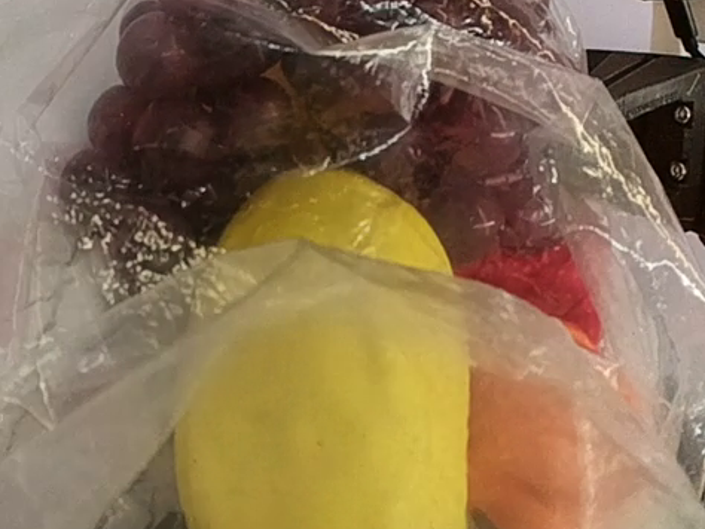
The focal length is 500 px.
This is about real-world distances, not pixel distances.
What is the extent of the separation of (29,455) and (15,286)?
0.04 m

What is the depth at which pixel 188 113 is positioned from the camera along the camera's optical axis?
0.10 meters

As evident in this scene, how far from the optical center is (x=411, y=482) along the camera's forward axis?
70mm

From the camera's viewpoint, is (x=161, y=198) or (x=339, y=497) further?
(x=161, y=198)

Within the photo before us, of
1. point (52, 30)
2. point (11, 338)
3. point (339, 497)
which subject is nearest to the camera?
point (339, 497)

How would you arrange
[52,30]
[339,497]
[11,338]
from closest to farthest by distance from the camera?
[339,497] < [11,338] < [52,30]

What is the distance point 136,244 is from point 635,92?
0.16 meters

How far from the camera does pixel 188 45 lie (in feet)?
0.30

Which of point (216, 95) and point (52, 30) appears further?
point (52, 30)

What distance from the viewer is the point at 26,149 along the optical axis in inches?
4.23

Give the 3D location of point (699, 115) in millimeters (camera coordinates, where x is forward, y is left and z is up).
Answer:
(150, -129, 55)

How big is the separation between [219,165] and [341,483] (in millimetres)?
66

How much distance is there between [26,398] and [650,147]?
0.21 meters

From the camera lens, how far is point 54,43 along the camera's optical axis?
12.5 cm

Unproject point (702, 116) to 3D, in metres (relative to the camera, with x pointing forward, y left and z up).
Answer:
(0.151, -0.131, 0.055)

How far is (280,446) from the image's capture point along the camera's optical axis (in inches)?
2.78

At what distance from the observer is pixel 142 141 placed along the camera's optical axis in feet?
0.33

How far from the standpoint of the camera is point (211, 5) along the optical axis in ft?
0.29

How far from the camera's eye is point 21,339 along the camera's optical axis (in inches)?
3.56

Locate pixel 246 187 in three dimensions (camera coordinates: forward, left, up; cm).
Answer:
(10.1, 2.2, 1.6)

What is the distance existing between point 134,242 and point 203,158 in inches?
1.04

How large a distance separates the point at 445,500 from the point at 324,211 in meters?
0.05

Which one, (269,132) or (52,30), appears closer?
(269,132)
